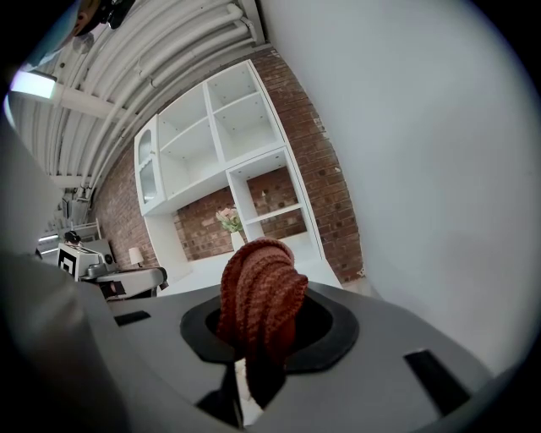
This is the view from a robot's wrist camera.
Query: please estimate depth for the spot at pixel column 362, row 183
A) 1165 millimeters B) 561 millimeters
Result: B
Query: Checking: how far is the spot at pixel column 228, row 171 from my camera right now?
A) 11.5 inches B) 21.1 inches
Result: B
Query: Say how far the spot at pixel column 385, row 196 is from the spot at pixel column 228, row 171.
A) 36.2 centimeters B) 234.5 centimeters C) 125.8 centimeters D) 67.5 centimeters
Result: D
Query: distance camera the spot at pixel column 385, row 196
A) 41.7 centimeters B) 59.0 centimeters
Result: A
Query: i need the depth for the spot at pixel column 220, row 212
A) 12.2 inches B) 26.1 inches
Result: B
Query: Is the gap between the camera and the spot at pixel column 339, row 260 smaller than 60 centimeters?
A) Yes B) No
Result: B
